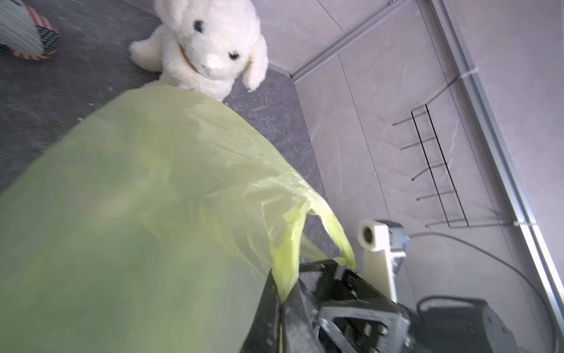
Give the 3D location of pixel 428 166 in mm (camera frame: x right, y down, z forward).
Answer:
(444, -7, 596)

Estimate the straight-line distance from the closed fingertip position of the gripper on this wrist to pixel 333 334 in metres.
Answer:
0.128

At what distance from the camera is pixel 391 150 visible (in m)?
0.653

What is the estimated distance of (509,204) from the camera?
1.601 ft

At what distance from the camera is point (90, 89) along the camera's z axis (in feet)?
0.939

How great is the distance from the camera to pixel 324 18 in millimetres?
591

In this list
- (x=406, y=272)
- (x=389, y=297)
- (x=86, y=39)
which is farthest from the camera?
(x=406, y=272)

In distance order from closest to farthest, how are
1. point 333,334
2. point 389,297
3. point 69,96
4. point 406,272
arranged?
point 333,334
point 389,297
point 69,96
point 406,272

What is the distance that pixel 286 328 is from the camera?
0.061 m

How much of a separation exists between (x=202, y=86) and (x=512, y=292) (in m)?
0.864

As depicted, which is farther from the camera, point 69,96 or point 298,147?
point 298,147

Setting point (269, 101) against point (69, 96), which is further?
point (269, 101)

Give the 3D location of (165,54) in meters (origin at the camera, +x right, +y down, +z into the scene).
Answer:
(-0.176, -0.162, 0.299)

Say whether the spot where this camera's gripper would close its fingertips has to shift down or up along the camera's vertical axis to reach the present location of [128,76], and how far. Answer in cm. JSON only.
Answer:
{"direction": "up", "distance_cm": 19.4}

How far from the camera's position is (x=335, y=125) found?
762 mm

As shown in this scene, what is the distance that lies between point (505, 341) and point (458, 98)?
55.1cm

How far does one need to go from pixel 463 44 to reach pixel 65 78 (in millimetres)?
824

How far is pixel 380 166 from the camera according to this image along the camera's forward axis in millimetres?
676

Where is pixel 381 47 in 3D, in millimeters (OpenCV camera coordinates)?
(325, -369, 640)

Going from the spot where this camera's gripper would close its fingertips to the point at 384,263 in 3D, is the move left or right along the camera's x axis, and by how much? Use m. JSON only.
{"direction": "right", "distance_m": 0.121}

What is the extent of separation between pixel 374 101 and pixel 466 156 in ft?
0.961

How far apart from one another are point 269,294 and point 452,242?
728mm

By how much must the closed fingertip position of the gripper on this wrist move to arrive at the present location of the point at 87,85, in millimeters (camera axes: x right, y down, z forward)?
(-281, -163, 190)

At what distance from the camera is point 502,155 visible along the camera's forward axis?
0.483m

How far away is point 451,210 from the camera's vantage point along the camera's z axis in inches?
22.45

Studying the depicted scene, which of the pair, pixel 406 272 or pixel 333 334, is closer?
pixel 333 334

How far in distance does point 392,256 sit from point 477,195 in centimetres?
49.9
